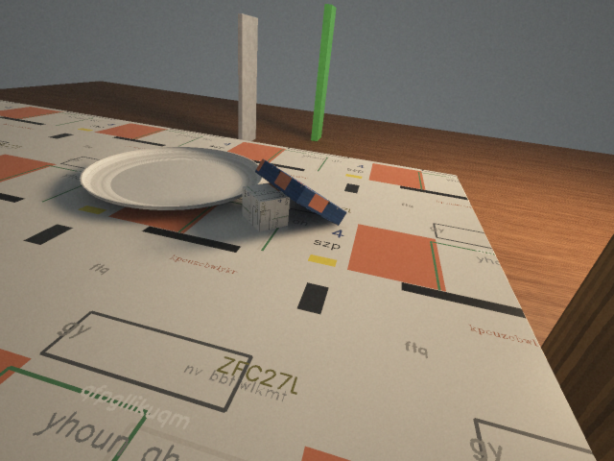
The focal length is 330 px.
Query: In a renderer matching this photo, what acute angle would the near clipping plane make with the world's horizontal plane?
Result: Approx. 61 deg.
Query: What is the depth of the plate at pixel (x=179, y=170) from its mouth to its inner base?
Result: Approx. 0.013 meters.
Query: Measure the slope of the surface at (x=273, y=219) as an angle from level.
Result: Approx. 90 deg.
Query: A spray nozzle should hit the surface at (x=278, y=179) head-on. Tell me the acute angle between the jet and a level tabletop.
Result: Approx. 33 deg.
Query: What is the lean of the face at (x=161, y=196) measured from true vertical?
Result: Approx. 90 deg.
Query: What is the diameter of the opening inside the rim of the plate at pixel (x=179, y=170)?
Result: Approx. 0.215 meters.
